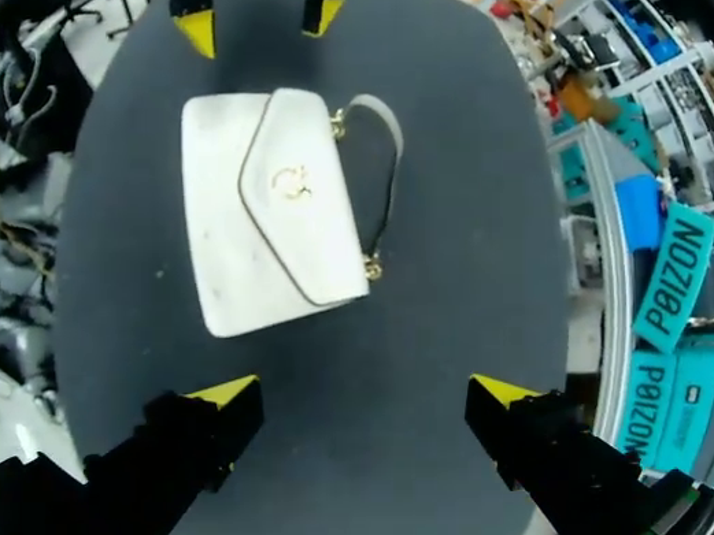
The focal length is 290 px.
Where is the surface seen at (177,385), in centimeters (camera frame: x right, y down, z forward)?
(-16.8, 10.8, 21.8)

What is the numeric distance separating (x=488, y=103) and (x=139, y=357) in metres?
0.563

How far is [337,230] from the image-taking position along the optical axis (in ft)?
0.745

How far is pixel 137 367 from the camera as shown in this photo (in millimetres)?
207

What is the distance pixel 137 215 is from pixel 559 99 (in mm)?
2383

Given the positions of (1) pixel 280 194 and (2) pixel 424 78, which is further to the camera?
(2) pixel 424 78

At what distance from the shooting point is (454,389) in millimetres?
300

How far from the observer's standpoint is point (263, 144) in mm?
210

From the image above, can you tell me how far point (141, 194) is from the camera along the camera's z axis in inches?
8.82

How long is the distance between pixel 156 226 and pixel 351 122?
23.1 cm

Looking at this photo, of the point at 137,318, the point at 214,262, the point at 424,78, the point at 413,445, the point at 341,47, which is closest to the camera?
the point at 214,262

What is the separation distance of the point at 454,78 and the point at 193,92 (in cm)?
36.1

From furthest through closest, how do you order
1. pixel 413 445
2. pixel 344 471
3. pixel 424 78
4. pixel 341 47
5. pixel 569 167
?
pixel 569 167 > pixel 424 78 > pixel 341 47 > pixel 413 445 > pixel 344 471

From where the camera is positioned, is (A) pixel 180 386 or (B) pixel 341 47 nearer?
(A) pixel 180 386

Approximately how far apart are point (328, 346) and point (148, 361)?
0.584 feet

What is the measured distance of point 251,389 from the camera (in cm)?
9.8

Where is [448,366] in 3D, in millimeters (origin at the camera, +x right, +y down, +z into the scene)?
(102, 110, 300)

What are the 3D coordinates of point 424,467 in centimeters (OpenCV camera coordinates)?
(7.8, 23.7, 27.9)

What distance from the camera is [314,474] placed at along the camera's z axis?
24.4 cm

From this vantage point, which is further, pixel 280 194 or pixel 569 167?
pixel 569 167

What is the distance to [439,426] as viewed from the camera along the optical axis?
11.40 inches

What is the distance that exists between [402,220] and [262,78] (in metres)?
0.233

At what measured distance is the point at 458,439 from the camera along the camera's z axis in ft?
0.969
